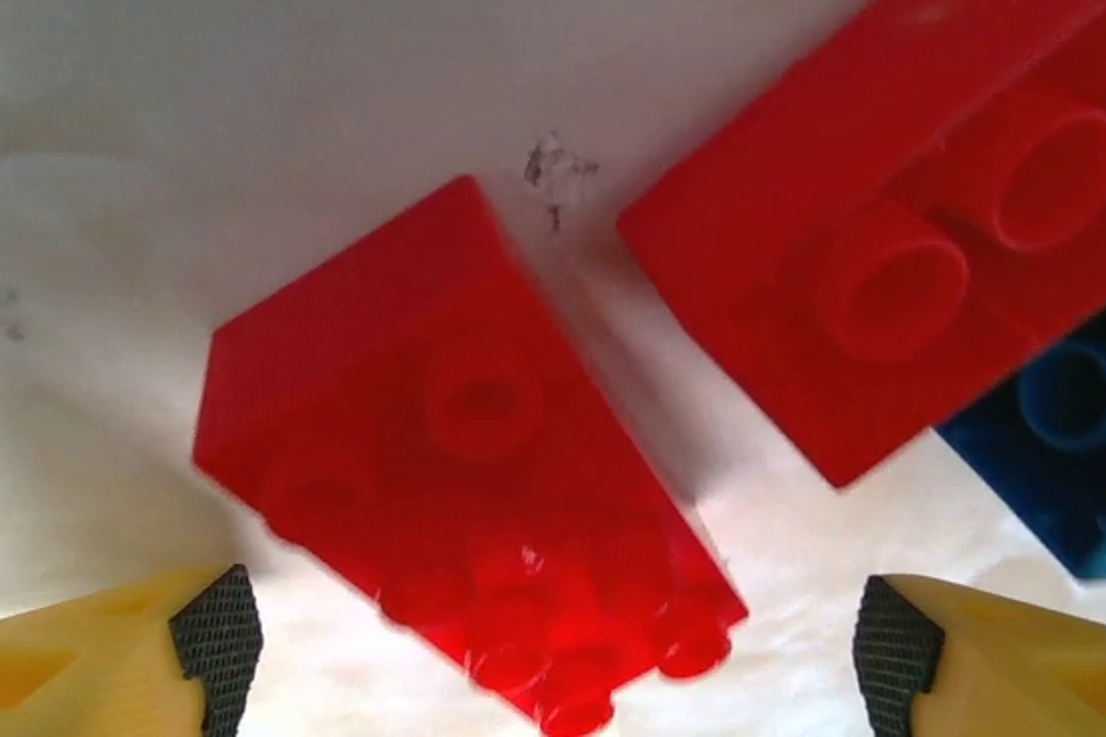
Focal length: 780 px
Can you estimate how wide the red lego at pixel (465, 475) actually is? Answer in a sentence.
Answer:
Side to side, the width of the red lego at pixel (465, 475) is about 3.0 cm.
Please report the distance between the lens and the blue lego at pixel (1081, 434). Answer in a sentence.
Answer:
The camera depth at the blue lego at pixel (1081, 434) is 9.0 cm.
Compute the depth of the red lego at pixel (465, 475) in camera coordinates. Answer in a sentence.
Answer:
Along the camera's viewing axis, the red lego at pixel (465, 475) is 7.2 cm out.
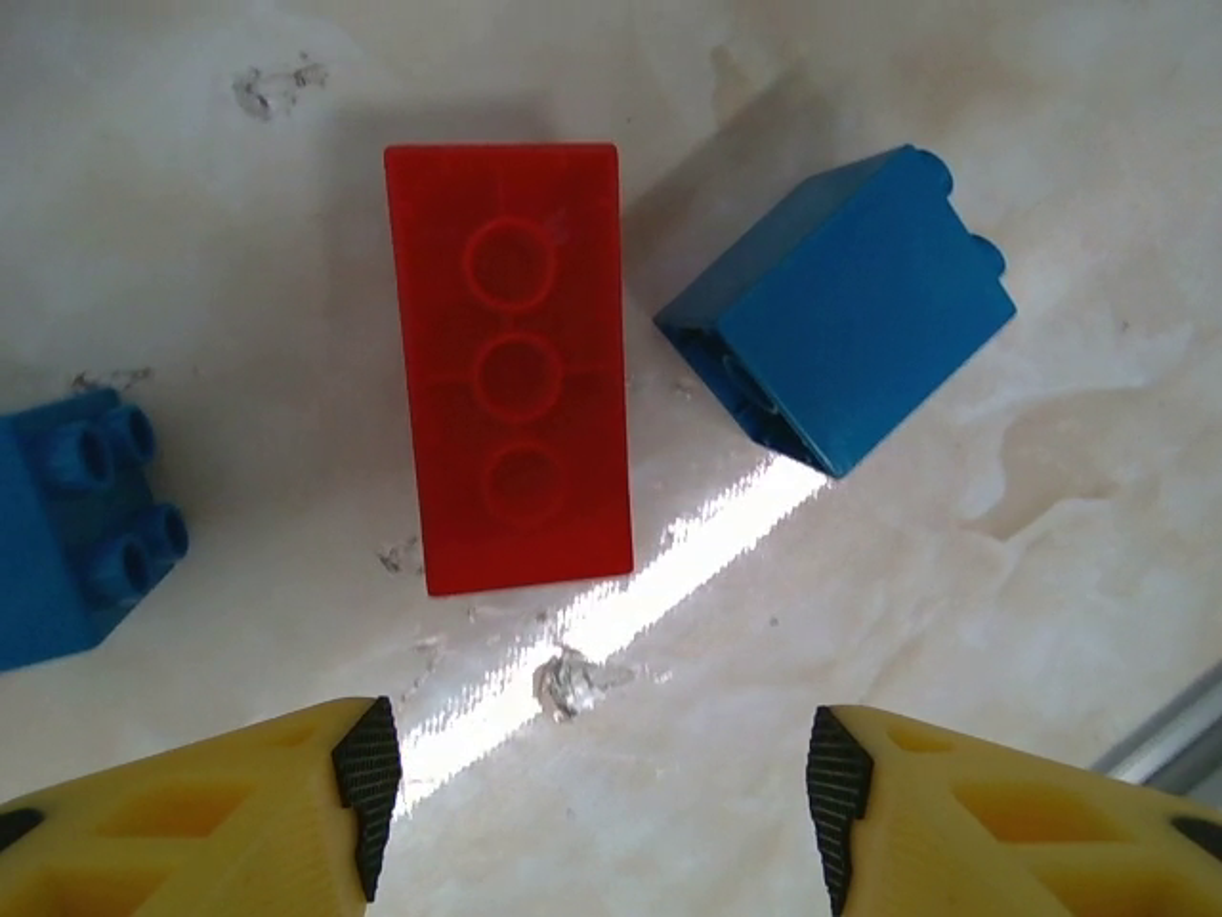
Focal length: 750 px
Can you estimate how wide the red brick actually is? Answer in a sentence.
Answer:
Side to side, the width of the red brick is about 3.1 cm.
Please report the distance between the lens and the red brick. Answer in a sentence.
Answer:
The camera depth at the red brick is 10.8 cm.
